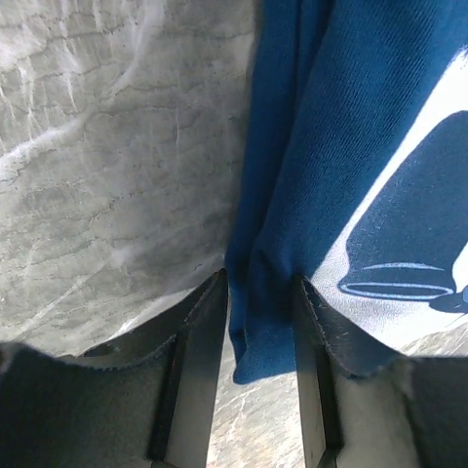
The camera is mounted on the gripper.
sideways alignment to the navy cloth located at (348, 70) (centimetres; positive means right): +2.7
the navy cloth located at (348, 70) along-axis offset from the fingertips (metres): 0.026
